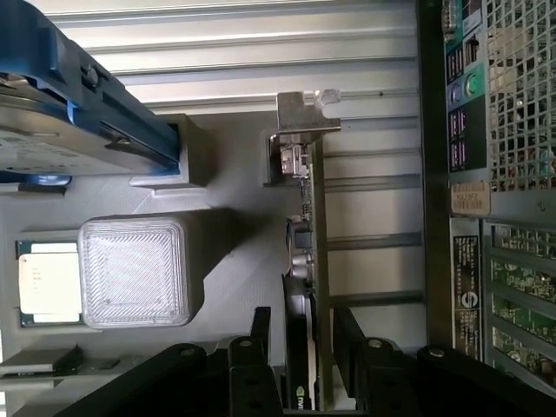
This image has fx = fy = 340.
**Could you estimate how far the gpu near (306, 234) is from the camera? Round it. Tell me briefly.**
15cm, roughly.

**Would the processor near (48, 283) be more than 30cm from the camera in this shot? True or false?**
false

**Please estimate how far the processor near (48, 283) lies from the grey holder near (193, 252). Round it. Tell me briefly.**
Best guess: 17cm.

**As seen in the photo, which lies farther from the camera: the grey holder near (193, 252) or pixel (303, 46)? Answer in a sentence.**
I think pixel (303, 46).

